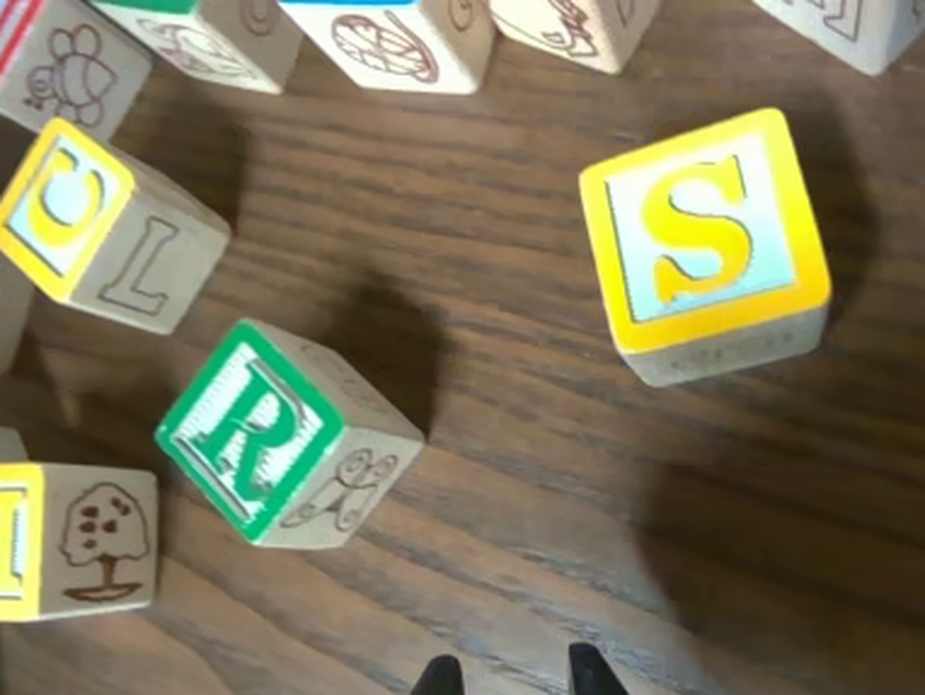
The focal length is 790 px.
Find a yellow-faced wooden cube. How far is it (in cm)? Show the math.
Pixel: (705, 240)
Edge pixels: (602, 279), (815, 222)
Apparent size = √((815 - 602)² + (279 - 222)²) = 220 px
True size ≈ 3.0 cm
Depth = focal length · true size / apparent size = 790 · 3.0 / 220 = 10.8 cm
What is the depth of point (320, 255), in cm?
16.9
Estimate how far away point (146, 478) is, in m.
0.174
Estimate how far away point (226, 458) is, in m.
0.135
